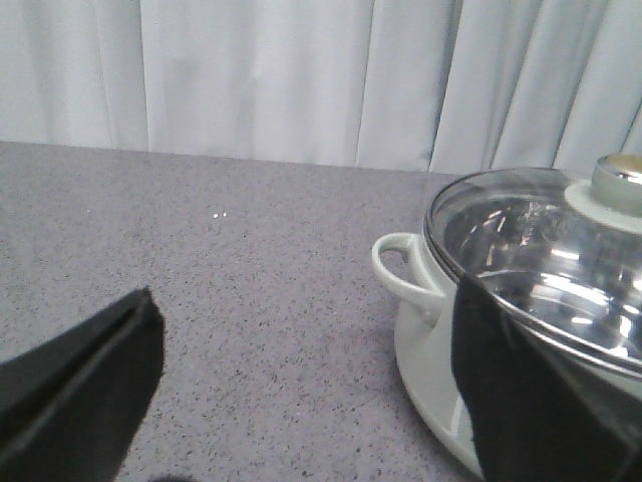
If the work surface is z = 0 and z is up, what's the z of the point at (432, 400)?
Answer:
4.9 centimetres
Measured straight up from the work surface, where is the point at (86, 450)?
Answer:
22.9 centimetres
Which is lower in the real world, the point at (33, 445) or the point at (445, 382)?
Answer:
the point at (445, 382)
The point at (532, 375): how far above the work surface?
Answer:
24.2 centimetres
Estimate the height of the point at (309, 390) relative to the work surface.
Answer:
0.0 centimetres
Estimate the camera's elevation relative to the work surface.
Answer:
30.3 centimetres
